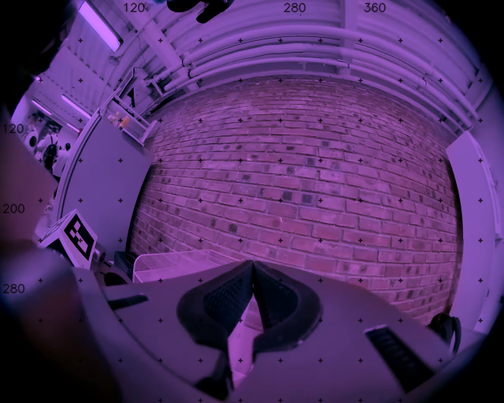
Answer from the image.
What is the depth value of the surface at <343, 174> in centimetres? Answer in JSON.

{"estimate_cm": 43.3}

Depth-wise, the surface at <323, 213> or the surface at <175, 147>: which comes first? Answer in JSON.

{"estimate": "surface at <323, 213>"}

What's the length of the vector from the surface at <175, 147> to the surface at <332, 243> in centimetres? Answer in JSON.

{"estimate_cm": 116.0}

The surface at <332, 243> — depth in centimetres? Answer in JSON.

{"estimate_cm": 38.1}

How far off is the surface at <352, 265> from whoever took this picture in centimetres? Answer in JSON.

{"estimate_cm": 33.4}

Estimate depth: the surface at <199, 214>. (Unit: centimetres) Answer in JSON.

{"estimate_cm": 56.0}

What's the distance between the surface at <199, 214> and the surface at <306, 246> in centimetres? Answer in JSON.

{"estimate_cm": 50.4}

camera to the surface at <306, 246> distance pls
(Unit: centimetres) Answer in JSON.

{"estimate_cm": 40.2}

